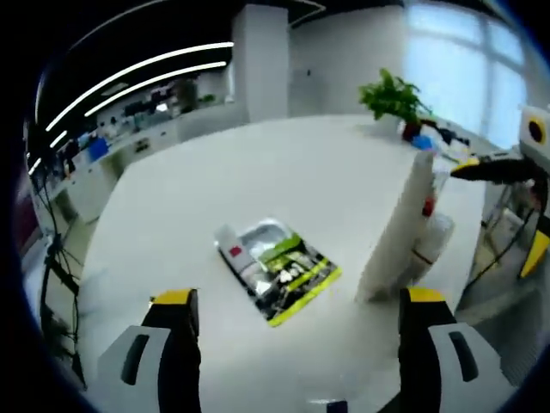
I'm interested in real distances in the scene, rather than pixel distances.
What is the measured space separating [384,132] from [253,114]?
7.085ft

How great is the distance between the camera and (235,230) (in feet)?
0.98

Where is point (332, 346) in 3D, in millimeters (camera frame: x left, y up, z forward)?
(-43, -145, 155)

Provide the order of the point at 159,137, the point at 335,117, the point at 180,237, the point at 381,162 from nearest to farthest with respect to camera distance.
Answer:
the point at 180,237, the point at 381,162, the point at 335,117, the point at 159,137

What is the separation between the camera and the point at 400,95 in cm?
65.7

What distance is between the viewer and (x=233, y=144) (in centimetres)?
68.5

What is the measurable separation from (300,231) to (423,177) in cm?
21.9

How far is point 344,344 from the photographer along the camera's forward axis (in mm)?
156

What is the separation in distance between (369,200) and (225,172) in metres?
0.38

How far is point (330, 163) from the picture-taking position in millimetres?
509

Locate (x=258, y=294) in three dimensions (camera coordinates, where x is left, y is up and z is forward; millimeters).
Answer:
(41, -99, 201)

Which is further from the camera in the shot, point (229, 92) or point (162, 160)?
point (229, 92)

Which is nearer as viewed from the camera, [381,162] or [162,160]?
[381,162]

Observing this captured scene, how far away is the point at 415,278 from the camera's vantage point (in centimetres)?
16.2

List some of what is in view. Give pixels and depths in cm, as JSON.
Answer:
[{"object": "tube", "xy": [394, 228], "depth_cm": 11.8}, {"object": "red label", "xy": [234, 250], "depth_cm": 22.5}, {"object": "plant", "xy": [396, 95], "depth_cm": 68.0}]

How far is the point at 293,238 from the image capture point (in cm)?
28.0

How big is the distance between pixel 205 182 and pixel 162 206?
131 millimetres

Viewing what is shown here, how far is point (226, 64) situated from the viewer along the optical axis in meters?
3.37
